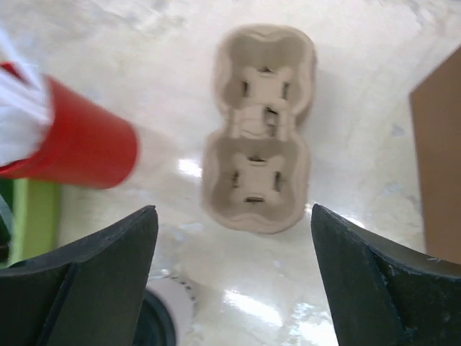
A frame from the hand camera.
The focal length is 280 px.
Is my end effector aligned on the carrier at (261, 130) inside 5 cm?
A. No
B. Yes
A. No

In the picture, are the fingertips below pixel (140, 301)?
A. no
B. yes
A. no

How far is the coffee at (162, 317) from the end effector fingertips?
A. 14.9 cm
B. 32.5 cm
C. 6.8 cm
A. 14.9 cm

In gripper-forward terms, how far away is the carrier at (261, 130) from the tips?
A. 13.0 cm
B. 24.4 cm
A. 13.0 cm

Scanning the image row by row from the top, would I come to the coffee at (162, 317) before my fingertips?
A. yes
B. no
B. no

